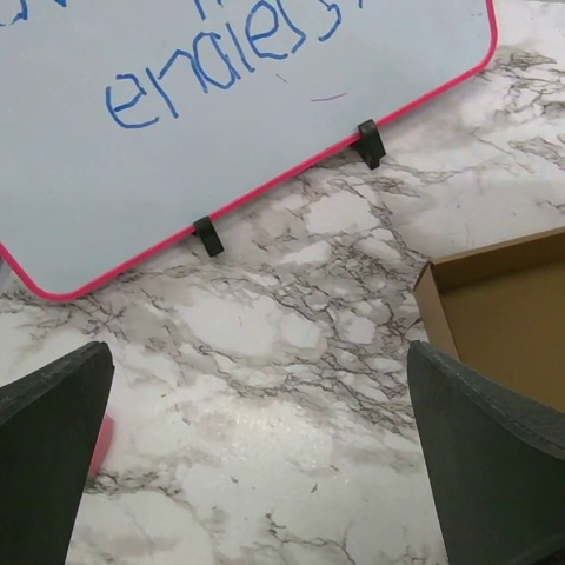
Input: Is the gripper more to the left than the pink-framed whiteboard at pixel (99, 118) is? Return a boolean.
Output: false
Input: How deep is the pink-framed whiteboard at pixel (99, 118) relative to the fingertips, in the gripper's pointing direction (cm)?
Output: Around 22.7 cm to go.
